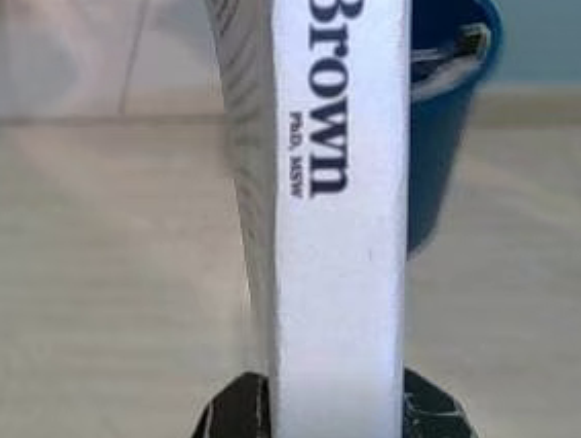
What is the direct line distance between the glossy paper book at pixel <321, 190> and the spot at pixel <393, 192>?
approximately 0.6 cm
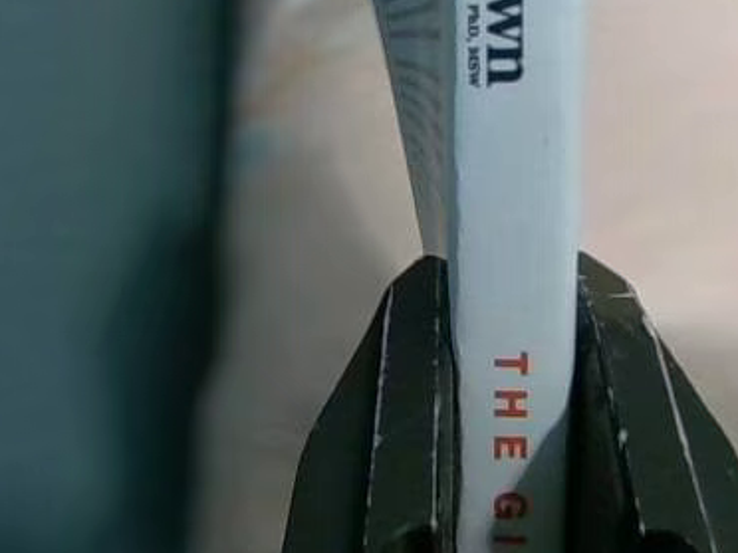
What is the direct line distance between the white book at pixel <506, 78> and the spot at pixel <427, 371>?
approximately 2.9 cm
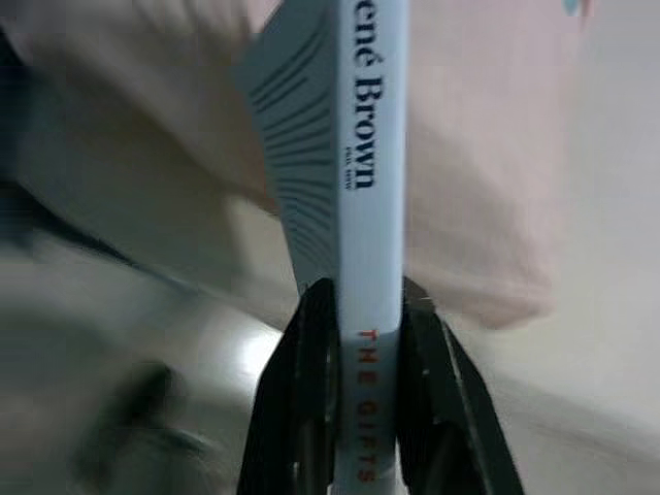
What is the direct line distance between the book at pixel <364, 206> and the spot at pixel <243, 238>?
approximately 28.8 cm
